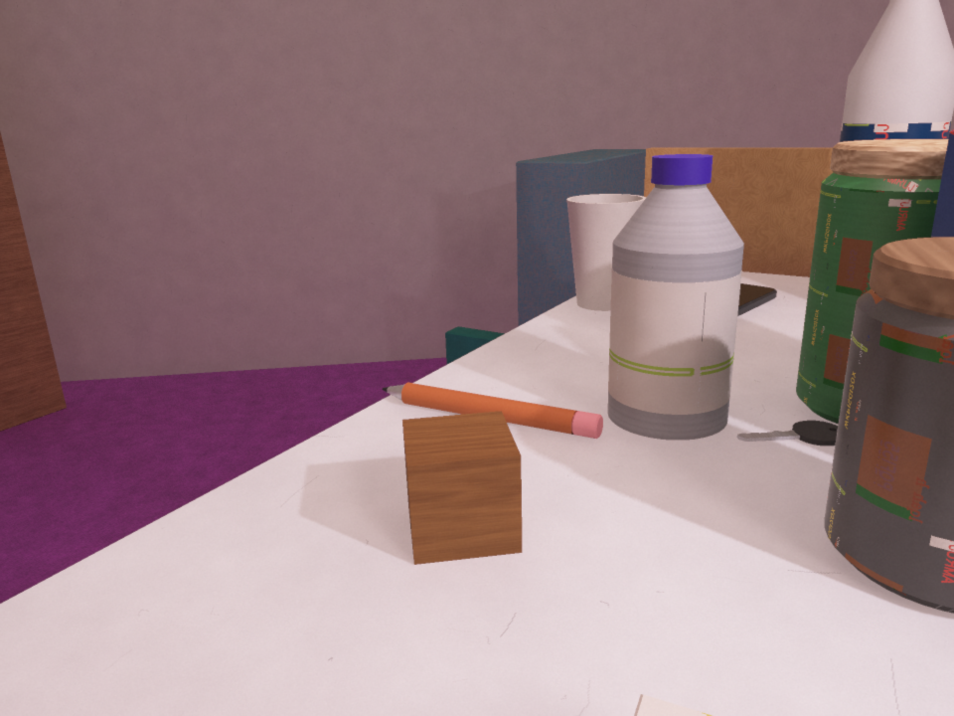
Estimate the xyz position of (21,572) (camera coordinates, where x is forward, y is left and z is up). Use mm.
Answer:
(1747, 1114, -523)

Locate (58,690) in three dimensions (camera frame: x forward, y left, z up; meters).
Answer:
(0.228, 0.134, -0.106)

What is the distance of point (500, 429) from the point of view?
0.299 meters

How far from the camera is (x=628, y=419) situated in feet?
1.287

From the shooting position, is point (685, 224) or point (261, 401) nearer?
point (685, 224)

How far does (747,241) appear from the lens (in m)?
0.782

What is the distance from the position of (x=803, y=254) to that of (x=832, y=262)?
418 mm

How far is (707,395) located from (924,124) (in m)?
0.330

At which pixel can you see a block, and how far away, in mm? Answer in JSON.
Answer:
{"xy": [462, 486], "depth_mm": 277}

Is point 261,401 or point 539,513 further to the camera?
point 261,401

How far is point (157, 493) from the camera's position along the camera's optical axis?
2.092 meters

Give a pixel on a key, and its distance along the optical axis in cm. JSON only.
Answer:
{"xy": [799, 432], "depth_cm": 38.0}

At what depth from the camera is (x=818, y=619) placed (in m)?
0.248

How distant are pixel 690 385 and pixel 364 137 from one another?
8.751ft

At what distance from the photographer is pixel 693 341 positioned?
0.364m

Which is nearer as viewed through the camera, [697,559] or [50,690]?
[50,690]

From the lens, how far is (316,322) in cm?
304.9

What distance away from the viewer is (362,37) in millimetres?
2708

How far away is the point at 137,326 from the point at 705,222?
3.038 meters
